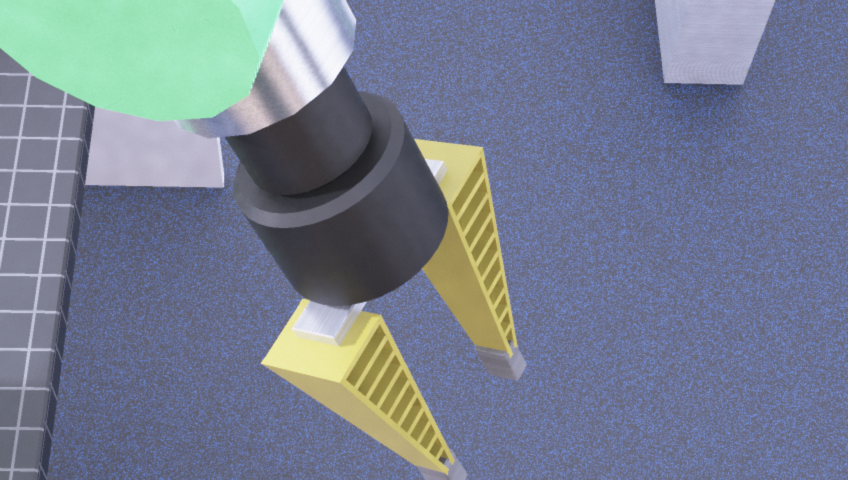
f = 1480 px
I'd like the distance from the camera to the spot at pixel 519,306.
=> 1.91 m.
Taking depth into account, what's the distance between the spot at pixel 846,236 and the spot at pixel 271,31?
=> 1.66 m.
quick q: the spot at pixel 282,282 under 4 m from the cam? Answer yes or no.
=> Yes.
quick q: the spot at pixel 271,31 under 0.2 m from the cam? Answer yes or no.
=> No.
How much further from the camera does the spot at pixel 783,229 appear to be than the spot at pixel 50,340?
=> 1.05 m.
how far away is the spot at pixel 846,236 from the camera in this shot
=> 1.99 m.
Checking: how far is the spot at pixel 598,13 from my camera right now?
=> 2.17 m.
